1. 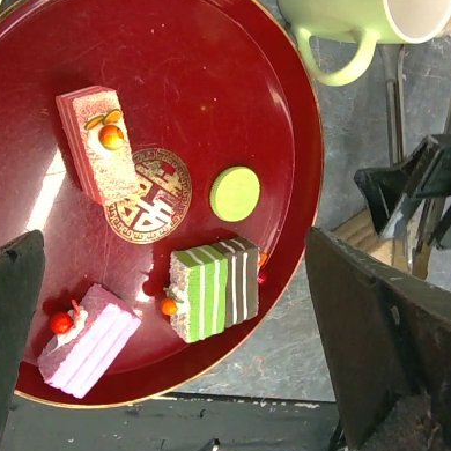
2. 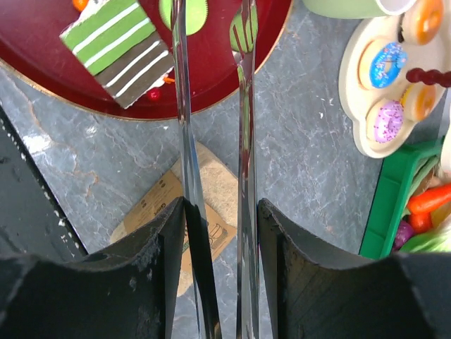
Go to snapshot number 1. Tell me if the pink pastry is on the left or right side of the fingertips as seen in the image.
Left
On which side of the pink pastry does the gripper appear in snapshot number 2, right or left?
Left
